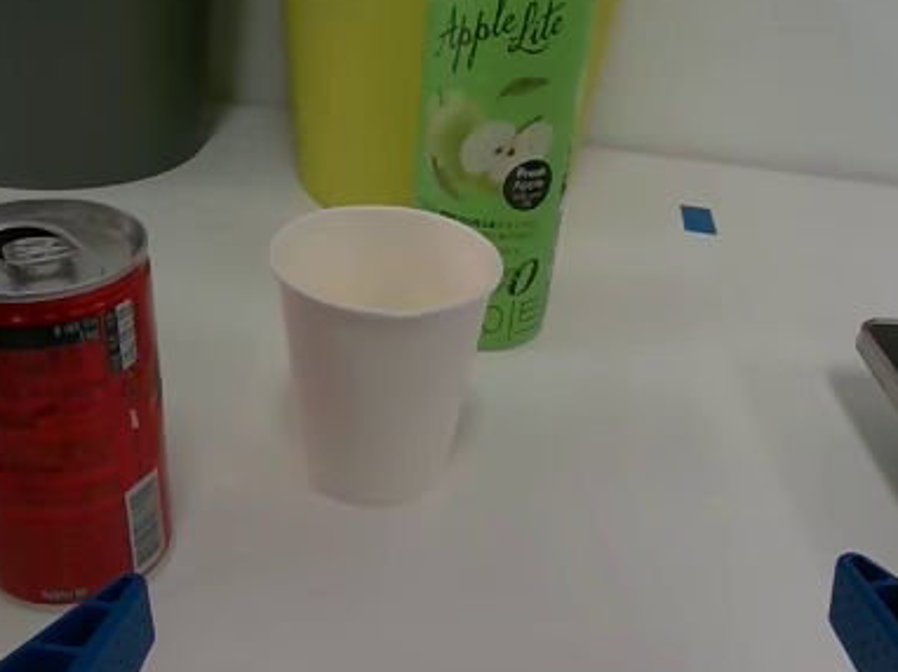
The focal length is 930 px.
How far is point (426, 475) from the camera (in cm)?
31.2
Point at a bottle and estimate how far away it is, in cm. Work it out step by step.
Position in the image: (508, 22)
Endpoints: (423, 67), (579, 87)
Span in pixels = √((579 - 423)² + (87 - 67)²) = 157 px
Real span ≈ 5.9 cm
Depth = focal length × real span / span in pixels = 930 × 5.9 / 157 = 34.9 cm
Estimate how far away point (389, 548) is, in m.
0.294
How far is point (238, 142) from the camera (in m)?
0.568
